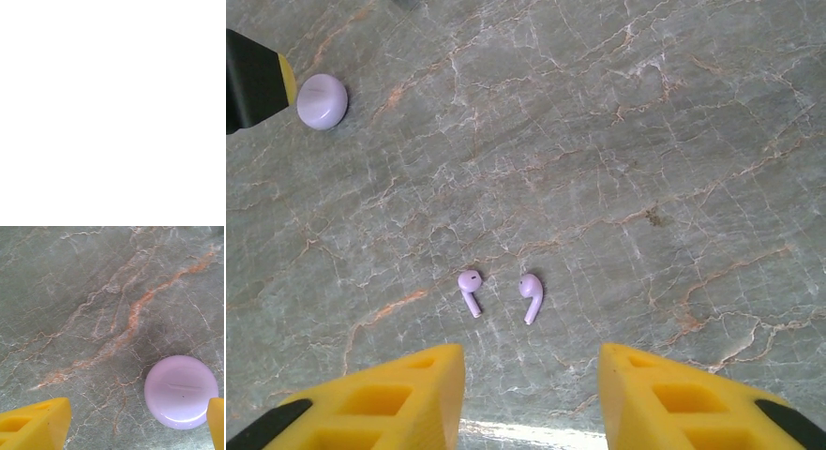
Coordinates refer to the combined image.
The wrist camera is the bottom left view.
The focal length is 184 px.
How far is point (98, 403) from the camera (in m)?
0.141
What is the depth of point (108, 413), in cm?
14.1
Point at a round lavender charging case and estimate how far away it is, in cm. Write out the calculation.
Position in the image: (181, 392)
Endpoints: (163, 424), (196, 359)
Apparent span = √((196 − 163)² + (424 − 359)²) = 73 px
Real span ≈ 4.8 cm
Depth = focal length × real span ÷ apparent span = 184 × 4.8 ÷ 73 = 12.1 cm
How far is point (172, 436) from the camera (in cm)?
13.8
